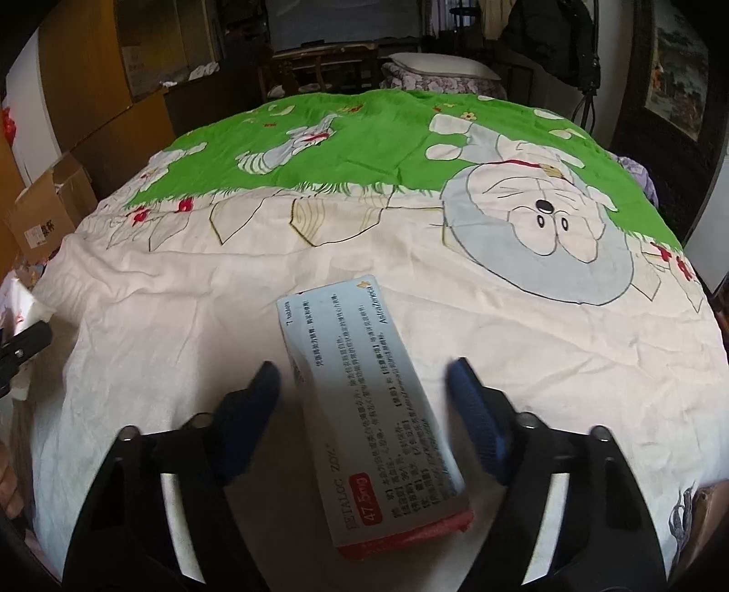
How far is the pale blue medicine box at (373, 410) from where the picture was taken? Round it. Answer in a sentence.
The pale blue medicine box at (373, 410) lies at roughly 9 centimetres from the camera.
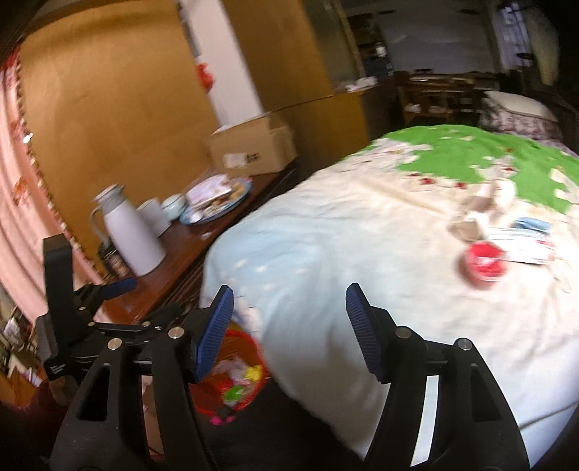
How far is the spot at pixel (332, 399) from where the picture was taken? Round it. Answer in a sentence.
The spot at pixel (332, 399) lies at roughly 16 centimetres from the camera.
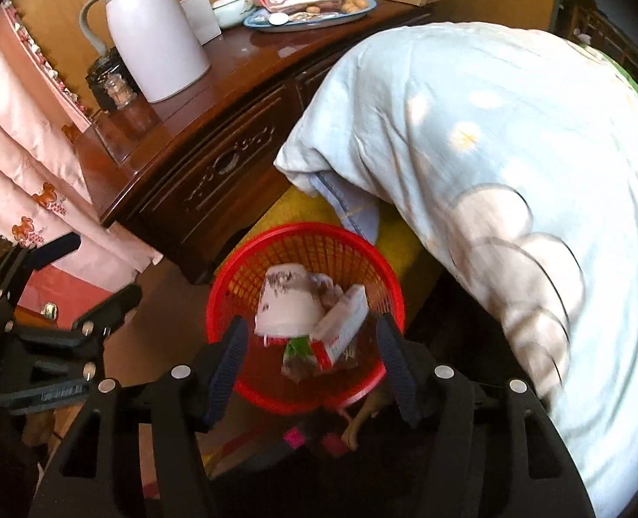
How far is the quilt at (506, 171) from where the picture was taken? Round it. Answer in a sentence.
The quilt at (506, 171) lies at roughly 10 centimetres from the camera.
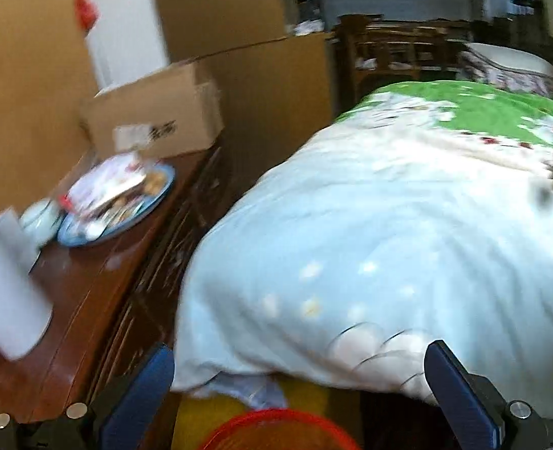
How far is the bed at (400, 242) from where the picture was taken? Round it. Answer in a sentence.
The bed at (400, 242) lies at roughly 26 centimetres from the camera.
